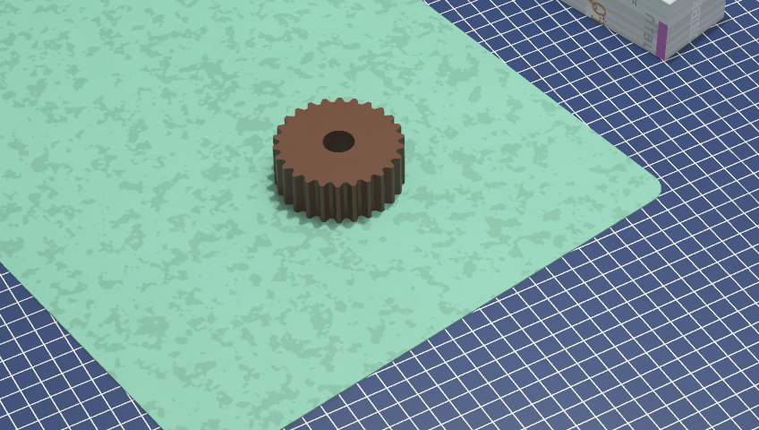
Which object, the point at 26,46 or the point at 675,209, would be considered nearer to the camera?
the point at 675,209

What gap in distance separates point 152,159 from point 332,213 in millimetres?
95

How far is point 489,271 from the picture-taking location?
3.334 ft

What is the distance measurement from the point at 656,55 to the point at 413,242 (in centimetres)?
17.7

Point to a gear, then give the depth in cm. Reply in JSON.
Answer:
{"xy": [338, 159], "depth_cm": 103.6}

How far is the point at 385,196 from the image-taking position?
1.045 m

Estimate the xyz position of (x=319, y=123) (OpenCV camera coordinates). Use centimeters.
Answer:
(-2.8, -4.3, 105.4)

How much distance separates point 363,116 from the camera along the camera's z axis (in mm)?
1058

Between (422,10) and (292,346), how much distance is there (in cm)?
23.6

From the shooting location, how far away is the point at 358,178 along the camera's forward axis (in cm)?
102.7

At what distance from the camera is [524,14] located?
1146mm

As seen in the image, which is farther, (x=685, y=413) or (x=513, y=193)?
(x=513, y=193)

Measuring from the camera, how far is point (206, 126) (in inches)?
42.83

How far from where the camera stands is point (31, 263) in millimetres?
1024

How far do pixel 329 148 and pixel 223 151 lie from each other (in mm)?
54

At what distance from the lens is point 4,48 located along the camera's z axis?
113.2 centimetres

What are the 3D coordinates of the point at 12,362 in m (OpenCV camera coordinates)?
(-0.159, 0.064, 0.982)

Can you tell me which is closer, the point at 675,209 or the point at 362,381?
the point at 362,381
